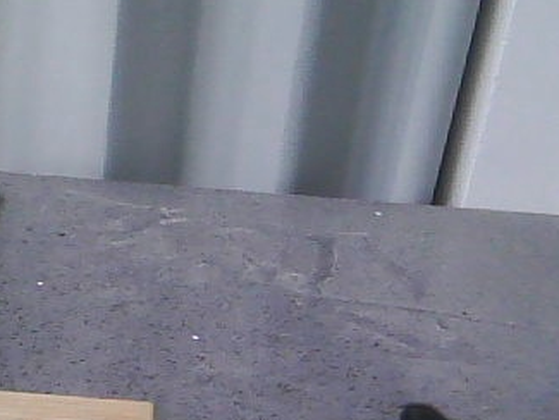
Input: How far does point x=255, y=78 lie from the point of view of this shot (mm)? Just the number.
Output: 740
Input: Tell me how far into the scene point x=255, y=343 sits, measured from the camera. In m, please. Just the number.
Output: 0.528
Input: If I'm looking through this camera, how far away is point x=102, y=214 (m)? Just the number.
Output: 0.674
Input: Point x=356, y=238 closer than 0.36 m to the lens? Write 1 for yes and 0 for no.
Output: 0
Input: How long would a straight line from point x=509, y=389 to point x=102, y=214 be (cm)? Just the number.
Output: 33.6
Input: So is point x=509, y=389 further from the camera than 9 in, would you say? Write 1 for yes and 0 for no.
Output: 1
